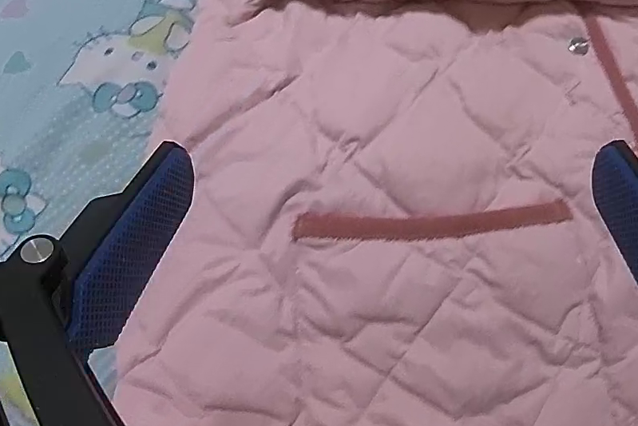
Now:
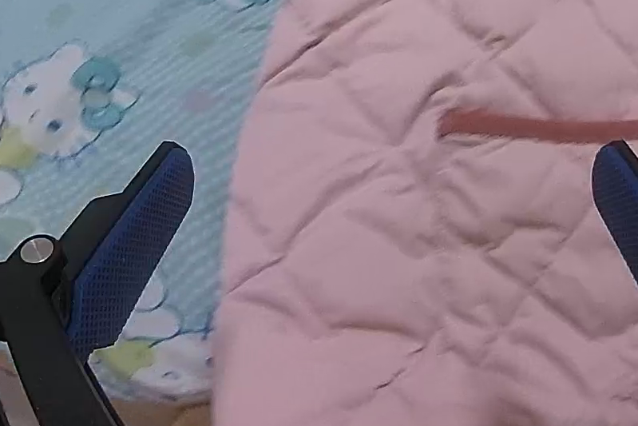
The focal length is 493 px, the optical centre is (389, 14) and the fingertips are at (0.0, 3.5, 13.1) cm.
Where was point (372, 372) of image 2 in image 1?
out of view
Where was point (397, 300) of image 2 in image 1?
[258, 387]
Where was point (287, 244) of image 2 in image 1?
[161, 339]
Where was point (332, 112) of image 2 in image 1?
[198, 220]
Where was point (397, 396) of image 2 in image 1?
out of view
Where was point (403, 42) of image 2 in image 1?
[261, 151]
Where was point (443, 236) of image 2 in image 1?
[303, 330]
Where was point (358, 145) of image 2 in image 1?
[220, 250]
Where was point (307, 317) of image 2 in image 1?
[182, 400]
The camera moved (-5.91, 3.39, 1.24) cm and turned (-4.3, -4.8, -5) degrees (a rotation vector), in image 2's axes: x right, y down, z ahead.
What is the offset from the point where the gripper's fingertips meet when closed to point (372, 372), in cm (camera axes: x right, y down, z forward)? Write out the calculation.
Same point in image 1: out of view, so can't triangulate
Estimated depth ≈ 14.5 cm
Right of the camera ≈ -0.6 cm
Down from the camera ≈ 13.0 cm
Offset = (right, down, depth) - fingertips = (-0.6, 13.0, 14.5) - (0.0, 3.5, 13.1) = (-0.6, 9.5, 1.4) cm
Between the fingers? no
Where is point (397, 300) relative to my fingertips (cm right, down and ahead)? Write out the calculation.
Same point in image 1: (258, 387)
Lens distortion: too large to triangulate
Estimated depth ≈ 16.9 cm
Right of the camera ≈ 0.3 cm
Down from the camera ≈ 11.2 cm
Offset = (right, down, depth) - fingertips = (0.3, 11.2, 16.9) - (0.0, 3.5, 13.1) = (0.3, 7.7, 3.8) cm
Between the fingers? no
